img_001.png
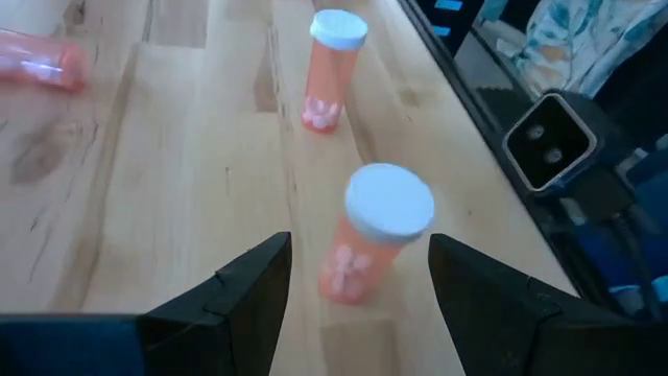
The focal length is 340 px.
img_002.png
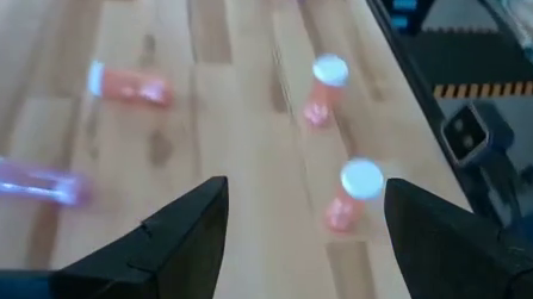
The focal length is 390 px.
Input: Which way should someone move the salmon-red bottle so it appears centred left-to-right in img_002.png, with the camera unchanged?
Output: left
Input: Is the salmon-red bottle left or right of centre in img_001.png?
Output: left
